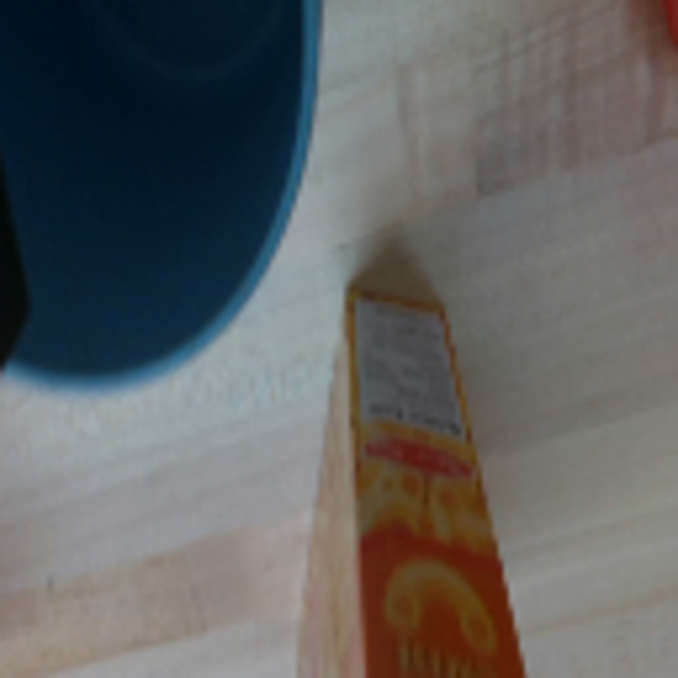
Determine whether the surface at x=161, y=484 is positioned at a distance of less than 41cm from the camera.
Yep
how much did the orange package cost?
can't tell from the photo
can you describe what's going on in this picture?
it's a blurry close-up looking down at a light wooden surface. a dark blue rounded container is at the upper left, and a narrow orange and yellow package stands near the bottom. there's also a bit of something red in the top right corner and a dark shape at the left edge.
Looking at this photo, what's the depth of the point at x=426, y=505, in cm?
The depth is 14.5cm.
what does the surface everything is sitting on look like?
it's a pale wood surface with faint grain lines and slightly different toned strips.
which one closer to camera, the surface at x=500, y=219 or the surface at x=241, y=580?
The surface at x=500, y=219, by the look of it.
Distance between the surface at x=643, y=198 and the point at x=426, y=505 please
Report lengths in cm.
Straight line: 10.8cm.
